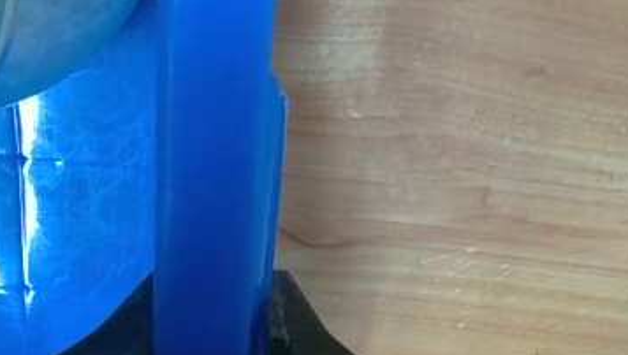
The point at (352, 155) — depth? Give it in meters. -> 0.177
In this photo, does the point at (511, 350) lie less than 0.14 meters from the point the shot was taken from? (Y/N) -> N.
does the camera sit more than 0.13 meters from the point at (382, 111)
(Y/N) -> Y.
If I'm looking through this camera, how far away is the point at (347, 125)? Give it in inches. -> 6.9
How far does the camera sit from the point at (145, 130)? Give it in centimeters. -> 17.5
